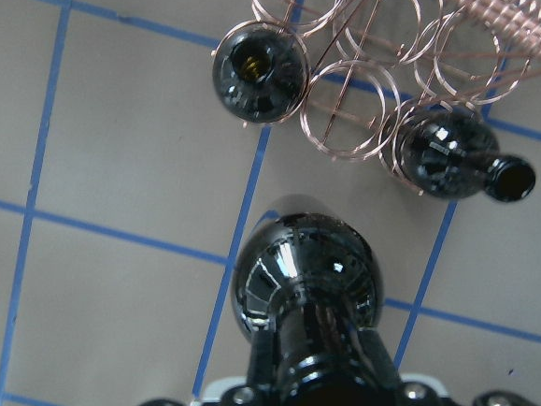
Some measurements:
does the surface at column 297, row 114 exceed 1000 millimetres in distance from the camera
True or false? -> false
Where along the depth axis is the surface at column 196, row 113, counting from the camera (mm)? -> 490 millimetres
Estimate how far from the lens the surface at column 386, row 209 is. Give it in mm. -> 508 millimetres
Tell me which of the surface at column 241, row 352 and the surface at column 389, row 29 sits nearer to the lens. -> the surface at column 389, row 29
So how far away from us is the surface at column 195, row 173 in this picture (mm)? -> 505 millimetres
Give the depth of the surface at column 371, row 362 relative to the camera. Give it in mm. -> 130 millimetres
